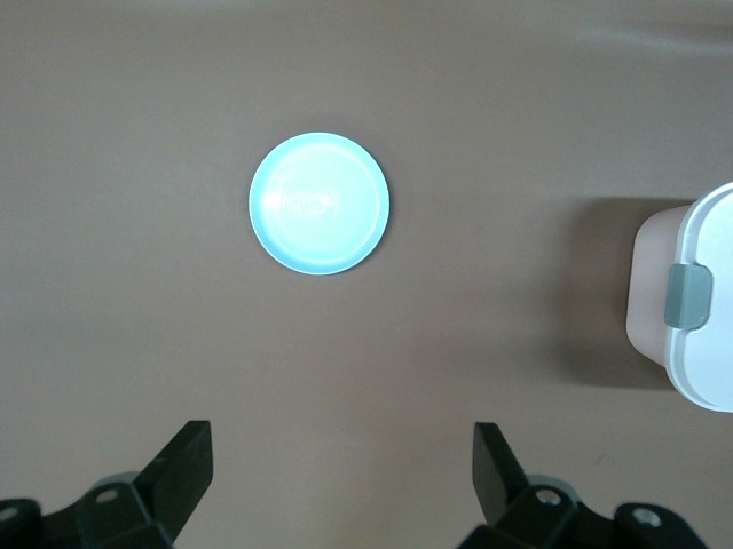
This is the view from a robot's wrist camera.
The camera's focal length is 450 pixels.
Q1. How far back from the lens is the spot at pixel (92, 122)? I need it in centimeters.
A1. About 60.1 cm.

Q2. Check whether the spot at pixel (572, 78) lies at a greater depth than the spot at pixel (171, 474). Answer yes or no.
A2. Yes.

Q3. For this image, determine the depth of the spot at pixel (377, 384). I need it in centimeters.
A3. About 62.1 cm.

Q4. Please report the distance between the lens and the spot at pixel (486, 386). I need it in centimeters.
A4. About 61.5 cm.

Q5. How distant is the spot at pixel (392, 363) from the spot at pixel (171, 474)? I need it in centimeters.
A5. About 50.8 cm.

Q6. Determine the distance from the spot at pixel (377, 384) to the spot at pixel (92, 122). I need it in centimeters.
A6. About 53.2 cm.

